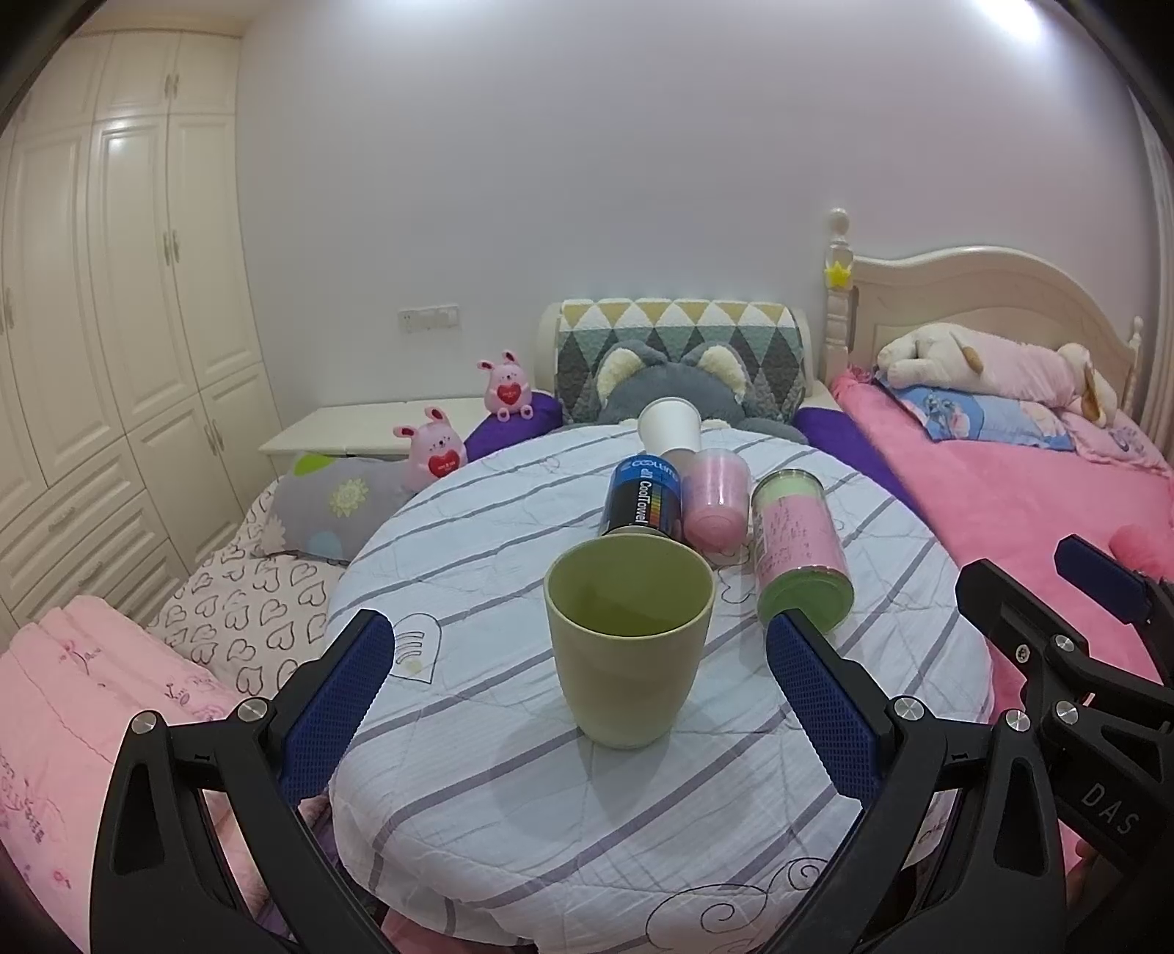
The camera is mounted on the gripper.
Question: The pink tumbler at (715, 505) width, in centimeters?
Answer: 5.4 cm

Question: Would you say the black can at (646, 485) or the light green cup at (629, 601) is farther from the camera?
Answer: the black can

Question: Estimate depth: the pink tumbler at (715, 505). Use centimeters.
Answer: 33.5 cm

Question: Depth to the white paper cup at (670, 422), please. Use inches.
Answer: 17.8 in

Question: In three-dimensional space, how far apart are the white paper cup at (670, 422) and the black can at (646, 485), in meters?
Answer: 0.132 m

